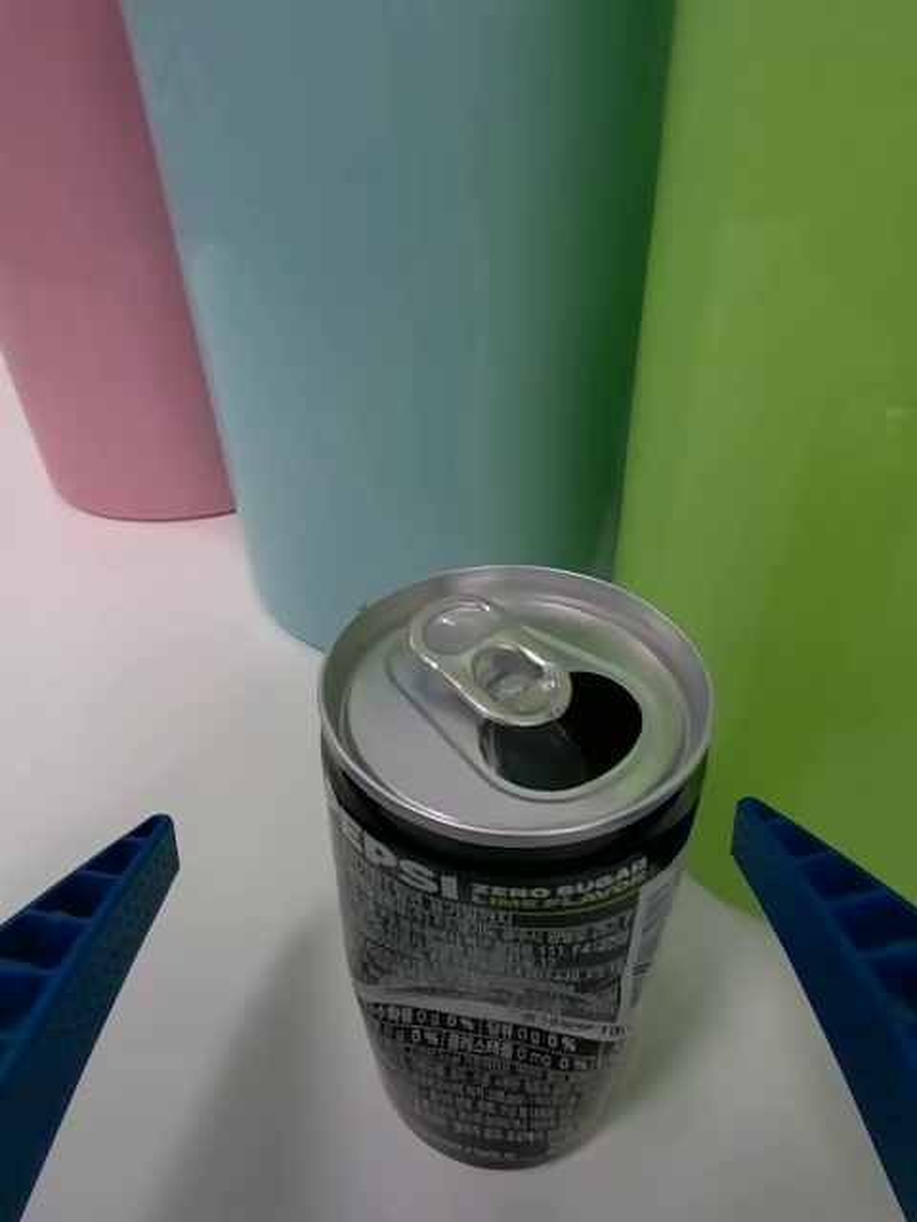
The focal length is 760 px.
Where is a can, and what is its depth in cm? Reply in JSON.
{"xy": [512, 860], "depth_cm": 8.5}
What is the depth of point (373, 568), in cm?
23.9
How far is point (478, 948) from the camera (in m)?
0.097
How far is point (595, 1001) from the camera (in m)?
0.107
